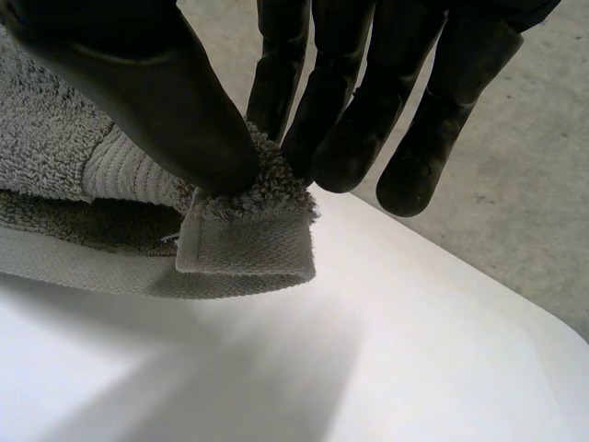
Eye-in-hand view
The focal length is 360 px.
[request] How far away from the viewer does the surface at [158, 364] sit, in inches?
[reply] 7.1 in
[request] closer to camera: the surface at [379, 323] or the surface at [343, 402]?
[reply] the surface at [343, 402]
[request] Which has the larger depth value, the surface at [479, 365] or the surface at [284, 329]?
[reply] the surface at [479, 365]
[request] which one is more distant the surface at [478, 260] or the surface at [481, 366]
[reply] the surface at [478, 260]
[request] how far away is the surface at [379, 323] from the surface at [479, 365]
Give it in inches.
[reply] 4.0 in
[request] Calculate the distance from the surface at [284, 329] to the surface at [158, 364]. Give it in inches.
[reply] 3.5 in
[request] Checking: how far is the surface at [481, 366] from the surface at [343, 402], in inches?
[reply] 7.2 in
